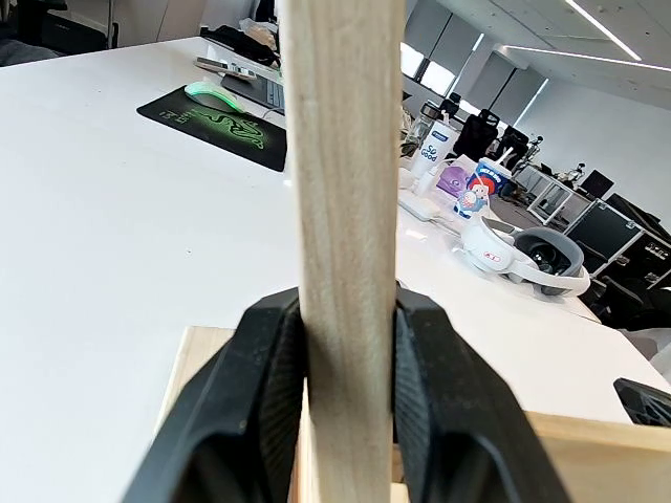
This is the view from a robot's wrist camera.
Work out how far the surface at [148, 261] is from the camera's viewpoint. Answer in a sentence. It's roughly 0.282 meters from the lens.
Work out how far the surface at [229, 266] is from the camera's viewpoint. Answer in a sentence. It's roughly 0.323 meters from the lens.
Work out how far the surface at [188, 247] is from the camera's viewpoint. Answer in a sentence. It's roughly 0.317 meters from the lens.
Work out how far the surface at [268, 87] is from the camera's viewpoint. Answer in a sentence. It's roughly 1.016 meters from the lens.
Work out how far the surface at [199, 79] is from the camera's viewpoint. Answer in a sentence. It's roughly 0.796 meters from the lens.
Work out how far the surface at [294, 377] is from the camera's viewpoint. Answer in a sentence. It's roughly 0.073 meters from the lens.
